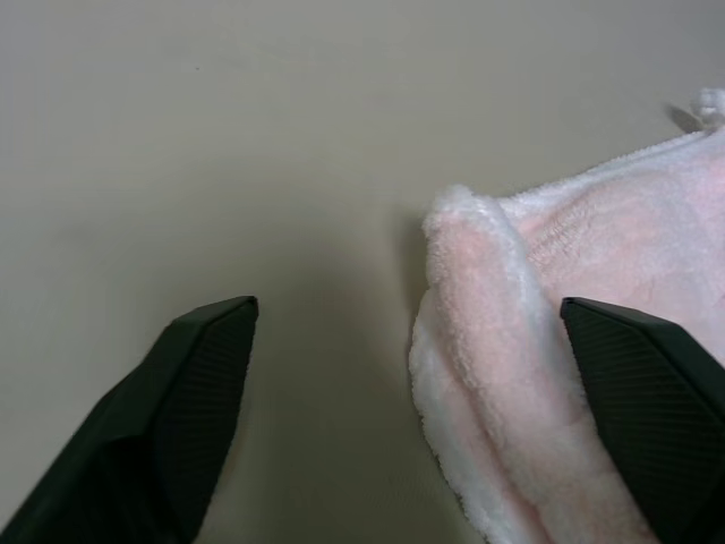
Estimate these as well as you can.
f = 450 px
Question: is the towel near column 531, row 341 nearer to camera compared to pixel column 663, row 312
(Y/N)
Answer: Y

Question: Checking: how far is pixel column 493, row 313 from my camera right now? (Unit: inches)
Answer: Estimated at 3.9 inches.

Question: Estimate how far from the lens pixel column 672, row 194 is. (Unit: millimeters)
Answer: Its depth is about 141 millimeters.

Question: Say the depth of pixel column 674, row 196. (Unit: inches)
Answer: That's 5.5 inches.

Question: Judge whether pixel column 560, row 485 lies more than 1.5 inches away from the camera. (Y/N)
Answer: Y

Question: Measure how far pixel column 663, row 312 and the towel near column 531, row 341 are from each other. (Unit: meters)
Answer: Around 0.053 meters.

